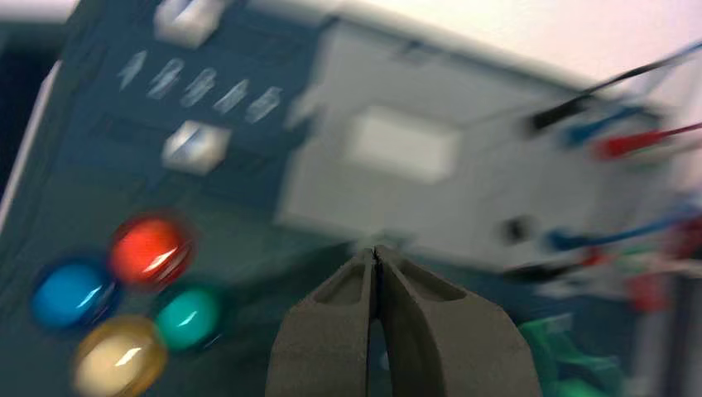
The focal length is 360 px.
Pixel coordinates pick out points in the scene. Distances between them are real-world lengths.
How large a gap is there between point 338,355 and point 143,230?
12.8 cm

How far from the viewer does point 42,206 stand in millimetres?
152

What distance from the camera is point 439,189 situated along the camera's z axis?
0.180 m

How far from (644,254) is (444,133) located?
0.440 ft

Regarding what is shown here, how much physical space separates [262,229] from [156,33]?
0.349ft

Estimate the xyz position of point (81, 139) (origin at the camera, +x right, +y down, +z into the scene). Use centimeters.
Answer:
(-12.0, -2.7, 15.8)

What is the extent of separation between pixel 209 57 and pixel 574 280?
21.9 cm

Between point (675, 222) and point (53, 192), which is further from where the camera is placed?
point (675, 222)

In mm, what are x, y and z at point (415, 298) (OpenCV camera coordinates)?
(16, 24, 89)

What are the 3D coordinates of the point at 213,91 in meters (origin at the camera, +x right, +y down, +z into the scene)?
(-0.066, -0.052, 0.170)

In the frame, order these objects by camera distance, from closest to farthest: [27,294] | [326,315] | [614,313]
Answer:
[326,315], [27,294], [614,313]

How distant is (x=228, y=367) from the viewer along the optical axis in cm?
16.1

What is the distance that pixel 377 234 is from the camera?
17.4cm

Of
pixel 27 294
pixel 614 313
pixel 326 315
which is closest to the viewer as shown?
pixel 326 315

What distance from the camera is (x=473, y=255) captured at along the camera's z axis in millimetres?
182

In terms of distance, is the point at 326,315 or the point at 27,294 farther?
the point at 27,294

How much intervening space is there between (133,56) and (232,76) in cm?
4.6

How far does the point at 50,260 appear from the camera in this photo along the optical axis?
151mm

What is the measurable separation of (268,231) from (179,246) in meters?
0.040

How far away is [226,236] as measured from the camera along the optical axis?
16.5cm

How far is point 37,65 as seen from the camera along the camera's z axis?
6.29 inches

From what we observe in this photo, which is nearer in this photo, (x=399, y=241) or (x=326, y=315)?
(x=326, y=315)

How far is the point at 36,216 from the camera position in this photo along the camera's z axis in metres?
0.152
